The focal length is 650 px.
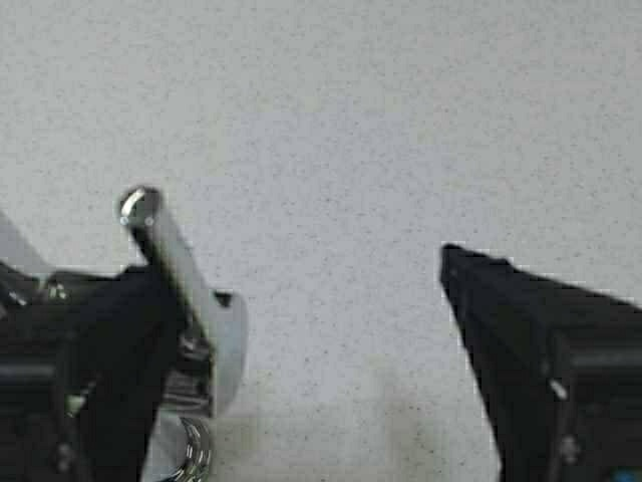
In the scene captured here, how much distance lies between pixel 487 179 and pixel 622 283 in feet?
0.35

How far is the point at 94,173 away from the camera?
0.43 meters

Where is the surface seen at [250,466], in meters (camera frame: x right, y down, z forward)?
(-0.052, 0.126, 0.338)

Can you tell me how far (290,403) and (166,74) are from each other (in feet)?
0.86

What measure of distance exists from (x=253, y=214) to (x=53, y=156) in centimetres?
14.6

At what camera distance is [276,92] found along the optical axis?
46.7 centimetres

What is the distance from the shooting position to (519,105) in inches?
17.82

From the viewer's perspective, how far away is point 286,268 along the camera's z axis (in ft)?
1.30

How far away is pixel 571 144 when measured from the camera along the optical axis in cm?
43.4

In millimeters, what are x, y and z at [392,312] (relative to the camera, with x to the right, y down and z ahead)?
(26, 51, 380)

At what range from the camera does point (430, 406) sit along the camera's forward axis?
0.35m

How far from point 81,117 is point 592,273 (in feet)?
1.17

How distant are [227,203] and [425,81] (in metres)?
0.17

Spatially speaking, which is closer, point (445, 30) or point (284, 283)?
point (284, 283)

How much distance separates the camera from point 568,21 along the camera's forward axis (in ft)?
1.62

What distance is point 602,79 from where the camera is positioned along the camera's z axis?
18.05 inches

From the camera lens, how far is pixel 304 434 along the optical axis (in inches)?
13.62

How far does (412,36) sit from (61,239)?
288 mm

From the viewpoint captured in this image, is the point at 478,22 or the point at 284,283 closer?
the point at 284,283

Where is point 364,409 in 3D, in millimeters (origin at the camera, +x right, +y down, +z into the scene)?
(9, 100, 352)
